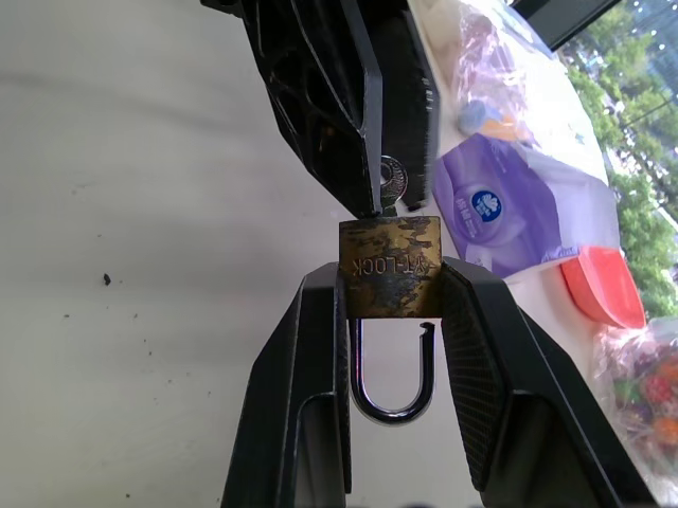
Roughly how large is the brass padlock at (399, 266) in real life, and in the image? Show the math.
Physical size ≈ 2.3 cm
Edges: (340, 268), (440, 266)
Size in the image = √((440 − 340)² + (268 − 266)²) = 100 px
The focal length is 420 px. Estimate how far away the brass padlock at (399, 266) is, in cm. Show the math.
Distance from the camera = focal length × physical size / size in the image = 420 × 2.3 / 100 = 9.7 cm
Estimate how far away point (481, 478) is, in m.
0.069
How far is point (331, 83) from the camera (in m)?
0.092
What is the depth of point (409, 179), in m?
0.109
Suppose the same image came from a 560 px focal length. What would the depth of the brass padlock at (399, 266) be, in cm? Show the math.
Distance from the camera = focal length × physical size / size in the image = 560 × 2.3 / 100 = 12.9 cm
